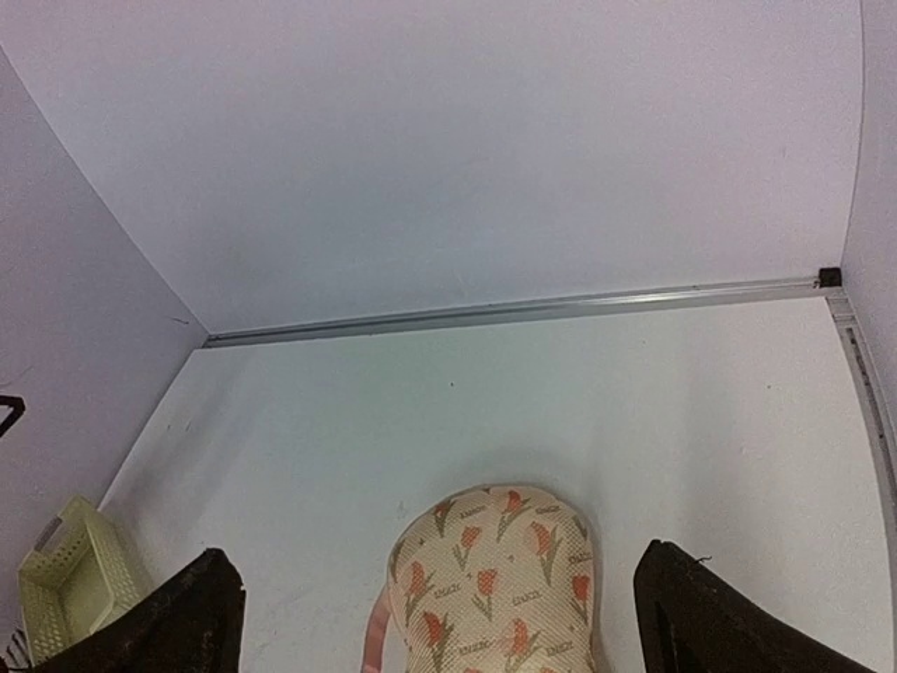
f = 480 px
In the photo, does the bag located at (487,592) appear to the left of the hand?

no

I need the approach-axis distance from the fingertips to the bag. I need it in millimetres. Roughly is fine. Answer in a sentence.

In the gripper's forward direction, the gap from the tips to the bag measures 151 mm.

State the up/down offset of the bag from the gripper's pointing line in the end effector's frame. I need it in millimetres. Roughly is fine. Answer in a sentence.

In the wrist camera image, the vertical offset of the bag from the gripper's pointing line is 232 mm down.

